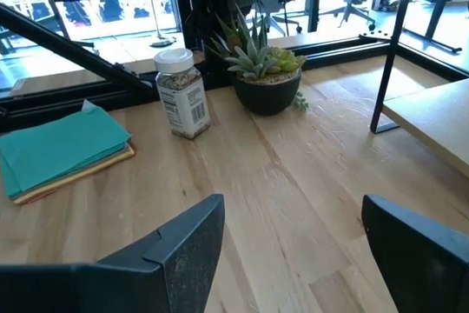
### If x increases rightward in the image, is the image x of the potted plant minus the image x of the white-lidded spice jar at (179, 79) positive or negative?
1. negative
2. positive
2

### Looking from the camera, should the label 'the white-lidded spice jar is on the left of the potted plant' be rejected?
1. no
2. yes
1

